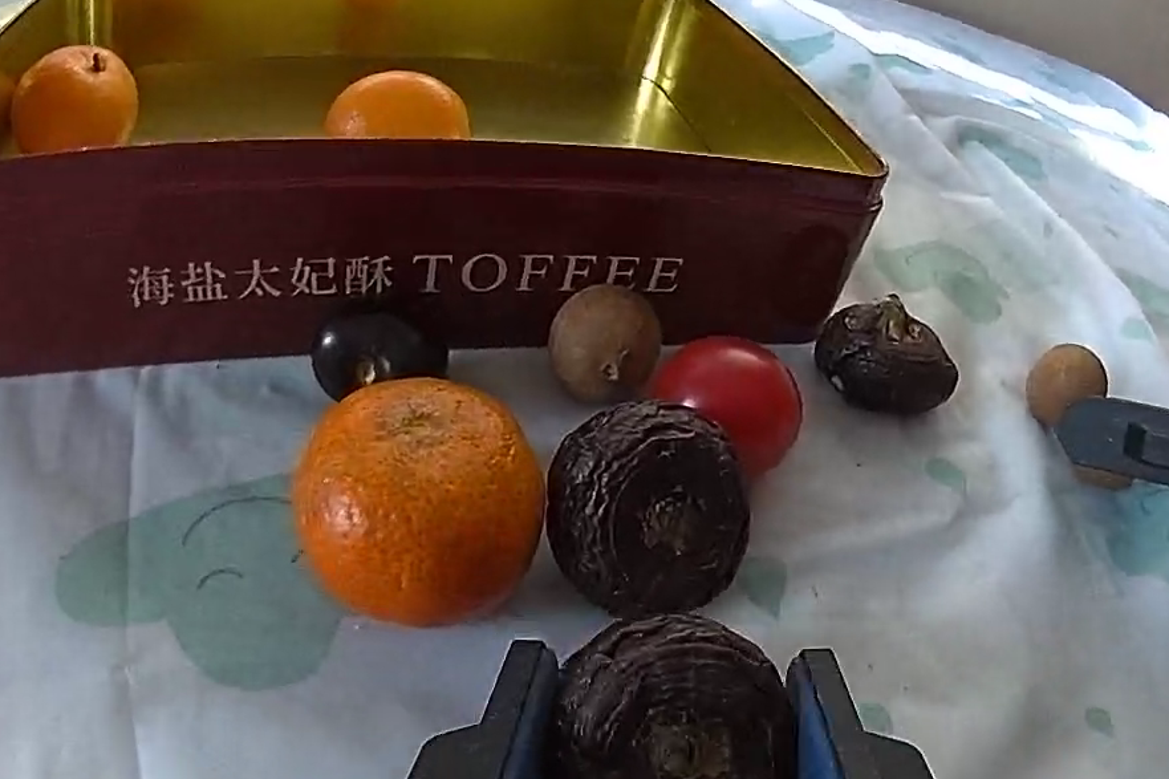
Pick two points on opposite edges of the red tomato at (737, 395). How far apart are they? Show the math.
Actual span ≈ 2.9 cm
Opposite edges: (681, 349), (794, 442)
Span in pixels = √((794 - 681)² + (442 - 349)²) = 146 px
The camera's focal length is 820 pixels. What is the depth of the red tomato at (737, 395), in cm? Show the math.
Distance = focal length · actual span / span in pixels = 820 · 2.9 / 146 = 16.3 cm
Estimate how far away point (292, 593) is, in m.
0.127
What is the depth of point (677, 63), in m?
0.298
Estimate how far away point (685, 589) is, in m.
0.136
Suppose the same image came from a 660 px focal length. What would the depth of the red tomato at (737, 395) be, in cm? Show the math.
Distance = focal length · actual span / span in pixels = 660 · 2.9 / 146 = 13.1 cm
